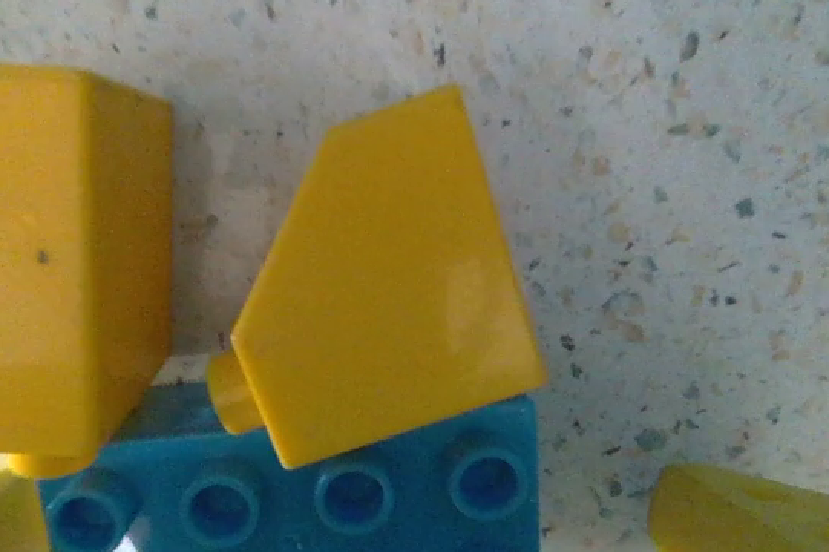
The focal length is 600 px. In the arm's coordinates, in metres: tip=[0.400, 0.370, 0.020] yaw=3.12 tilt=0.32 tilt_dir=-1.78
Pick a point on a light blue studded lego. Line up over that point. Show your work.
Light blue studded lego: at (357, 526)
Spot straight below the gripper: (351, 495)
Gap right in the image: about 0.000 m
Gap up in the image: about 0.007 m (measured in the arm's xy plane; from this camera angle, the point appears below the landing spot)
Image right, in the arm's axes = (cos(yaw), sin(yaw)) = (cos(3.12), sin(3.12)) = (-1.000, 0.022)
Image up, in the arm's axes = (-sin(yaw), cos(yaw)) = (-0.022, -1.000)
Move = gap right * image right + gap up * image up = 0.000 * (-1.000, 0.022) + 0.007 * (-0.022, -1.000) = (0.000, -0.007) m
Goal = tip + move = (0.400, 0.370) + (0.000, -0.007) = (0.400, 0.363) m
Distance to move = sqrt(0.000^2 + (-0.007)^2) = 0.007 m
Lined up before moving (within 0.02 m)? 0.007 < 0.02, so yes
